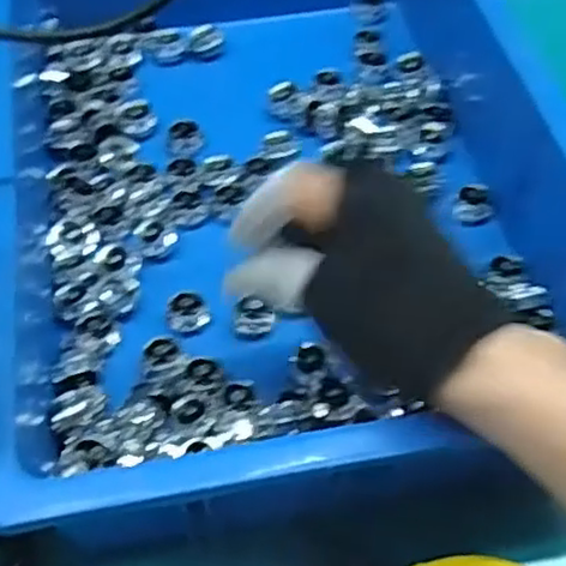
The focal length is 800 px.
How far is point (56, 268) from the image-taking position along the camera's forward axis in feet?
1.545

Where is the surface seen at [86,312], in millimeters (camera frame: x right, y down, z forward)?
(-109, 18, 445)

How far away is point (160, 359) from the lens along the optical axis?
16.96 inches

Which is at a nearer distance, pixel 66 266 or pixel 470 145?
pixel 66 266

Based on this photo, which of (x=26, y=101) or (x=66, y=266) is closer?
(x=66, y=266)

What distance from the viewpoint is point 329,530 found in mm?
381

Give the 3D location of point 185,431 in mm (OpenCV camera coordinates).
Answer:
(-49, 75, 393)

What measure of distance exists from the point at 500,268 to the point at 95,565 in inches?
11.00

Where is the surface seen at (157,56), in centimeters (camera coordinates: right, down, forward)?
(-9.2, -16.1, 60.7)

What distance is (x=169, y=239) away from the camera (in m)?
0.483

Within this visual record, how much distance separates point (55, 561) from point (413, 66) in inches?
15.87

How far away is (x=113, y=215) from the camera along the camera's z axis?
1.620 ft

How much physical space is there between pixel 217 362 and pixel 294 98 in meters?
0.212

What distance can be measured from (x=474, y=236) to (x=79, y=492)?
0.304 m

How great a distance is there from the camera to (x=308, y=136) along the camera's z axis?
0.547 metres

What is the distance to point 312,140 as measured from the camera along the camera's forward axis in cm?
54.3

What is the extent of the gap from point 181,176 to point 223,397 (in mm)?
167

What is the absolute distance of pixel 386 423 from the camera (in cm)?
32.2

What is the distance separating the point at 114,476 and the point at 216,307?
162 mm

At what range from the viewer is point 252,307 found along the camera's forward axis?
0.448 m
